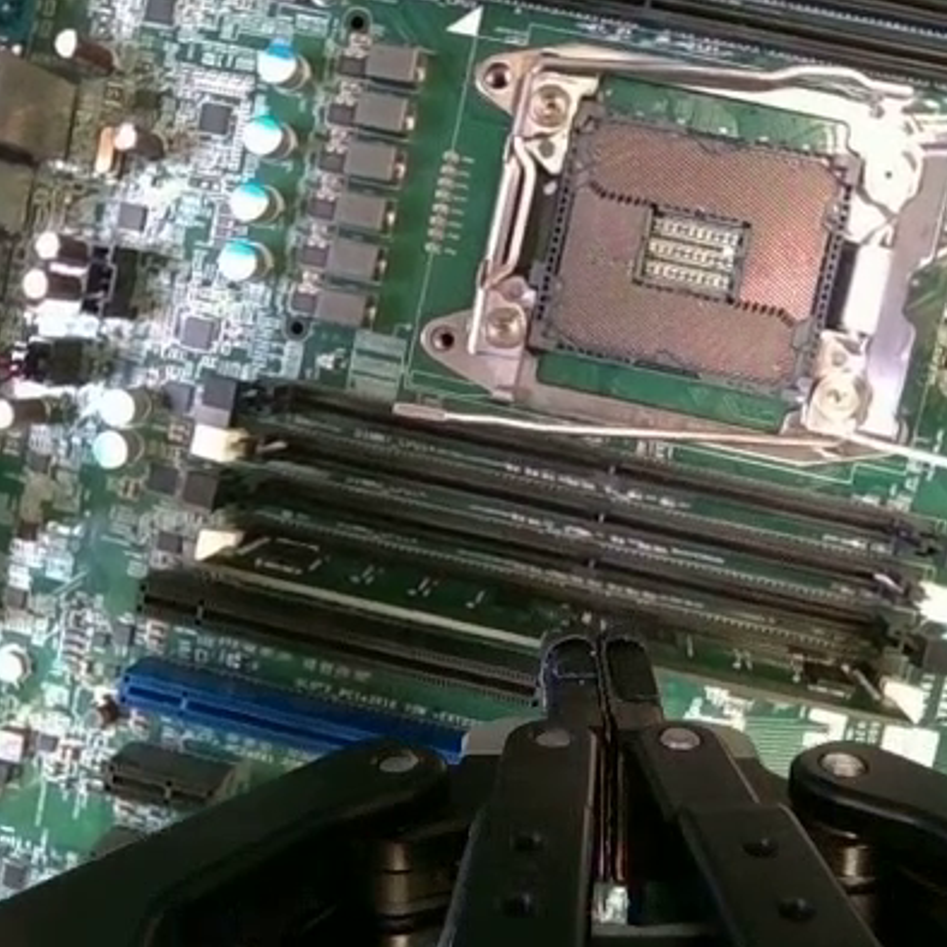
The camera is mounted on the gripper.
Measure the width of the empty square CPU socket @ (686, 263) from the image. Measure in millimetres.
58 mm
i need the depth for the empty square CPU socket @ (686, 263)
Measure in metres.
0.197 m
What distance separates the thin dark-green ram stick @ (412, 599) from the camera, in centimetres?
18.8 cm
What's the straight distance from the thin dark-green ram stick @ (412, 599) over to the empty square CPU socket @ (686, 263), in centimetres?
8.8 cm
